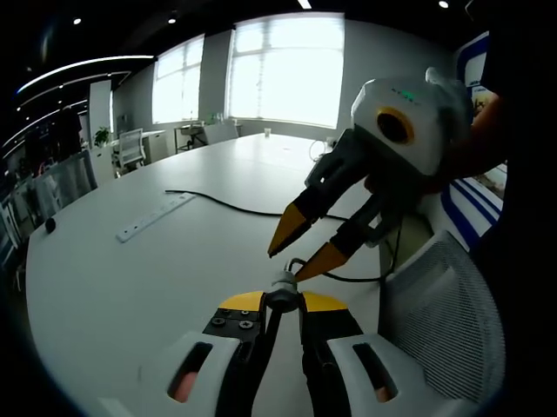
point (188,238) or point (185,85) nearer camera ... point (188,238)
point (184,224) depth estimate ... 42.9 cm
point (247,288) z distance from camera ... 29.4 cm
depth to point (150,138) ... 256.1 cm
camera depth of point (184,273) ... 30.1 cm
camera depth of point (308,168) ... 91.8 cm
